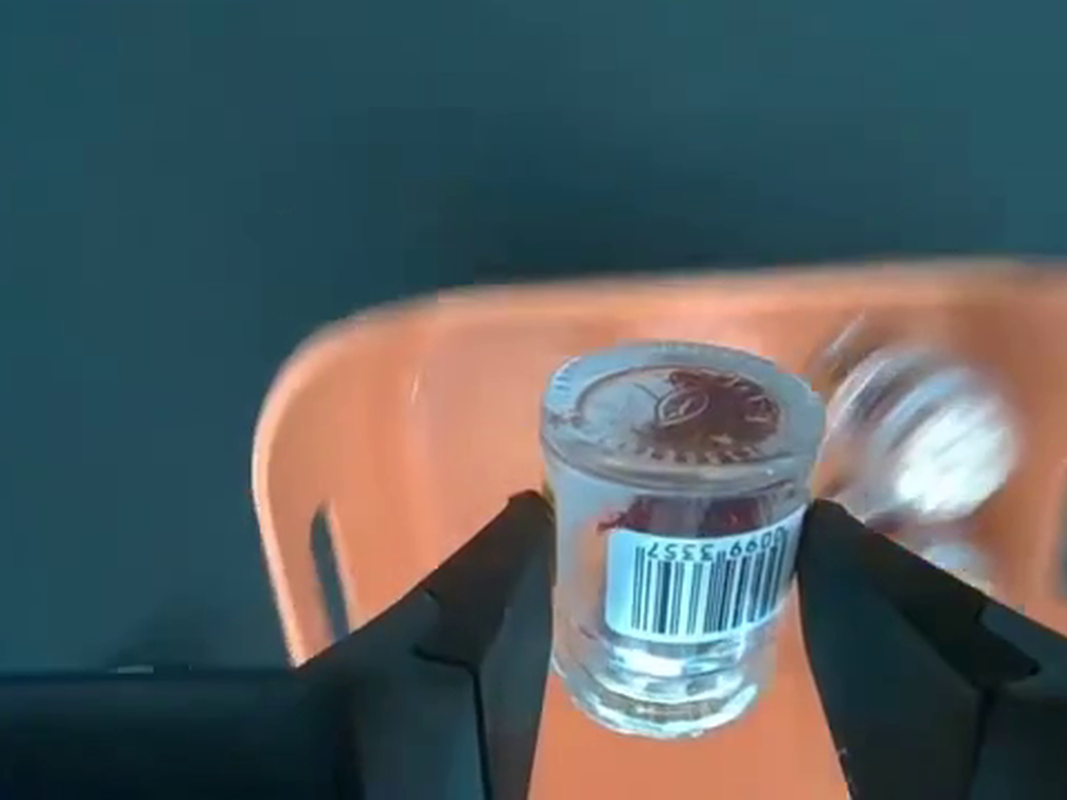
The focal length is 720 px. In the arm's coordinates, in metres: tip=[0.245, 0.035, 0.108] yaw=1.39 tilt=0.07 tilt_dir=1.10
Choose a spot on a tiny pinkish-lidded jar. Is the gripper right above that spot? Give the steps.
Tiny pinkish-lidded jar: at (679, 554)
Where the gripper would land: (688, 524)
Offset right in the image: about -0.005 m
Offset up in the image: about 0.009 m, after correcting for the viewing angle (in raw pixels, the point is below the landing spot)
Image right, in the arm's axes = (cos(yaw), sin(yaw)) = (cos(1.39), sin(1.39)) = (0.180, 0.984)
Image up, in the arm's axes = (-sin(yaw), cos(yaw)) = (-0.984, 0.180)
Move = offset right * image right + offset up * image up = -0.005 * (0.180, 0.984) + 0.009 * (-0.984, 0.180) = (-0.010, -0.003) m
Target = tip + move = (0.245, 0.035) + (-0.010, -0.003) = (0.235, 0.032) m
Length of the move = sqrt((-0.010)^2 + (-0.003)^2) = 0.010 m
Lined up (within 0.02 m)? 0.010 < 0.02, so yes
